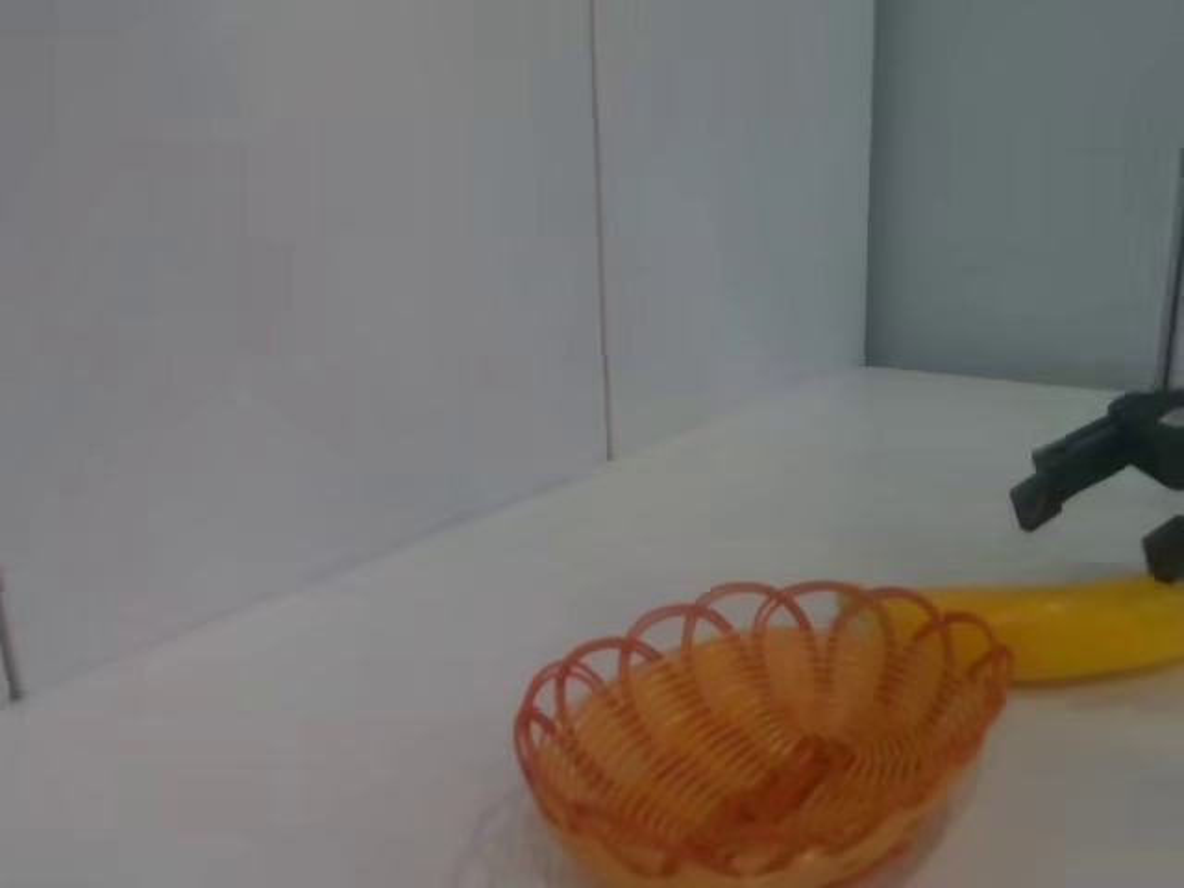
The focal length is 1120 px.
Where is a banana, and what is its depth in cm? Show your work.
Pixel: (1062, 629)
Edges: (1052, 588), (1058, 683)
Size in pixels = sqrt((1058 - 1052)^2 + (683 - 588)^2) = 95 px
Real size: about 3.8 cm
Depth = focal length * real size / size in pixels = 1120 * 3.8 / 95 = 44.8 cm
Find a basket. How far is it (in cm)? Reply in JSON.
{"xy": [770, 740], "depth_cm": 38.8}
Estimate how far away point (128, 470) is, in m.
0.488
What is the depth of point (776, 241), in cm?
86.6
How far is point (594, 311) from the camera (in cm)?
71.3
